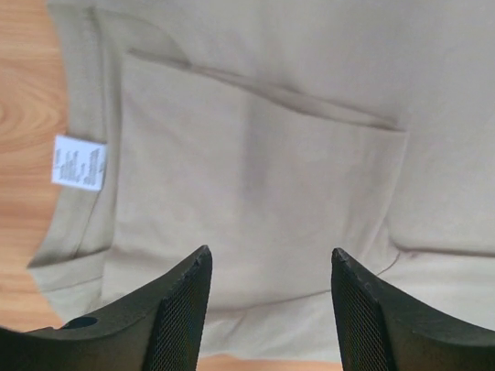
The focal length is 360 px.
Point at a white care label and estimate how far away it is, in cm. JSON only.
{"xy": [79, 159], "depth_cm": 22.7}
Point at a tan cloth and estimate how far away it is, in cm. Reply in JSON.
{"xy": [253, 112], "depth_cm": 22.4}
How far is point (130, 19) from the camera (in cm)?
20.7
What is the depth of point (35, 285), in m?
0.26
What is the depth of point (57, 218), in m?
0.24
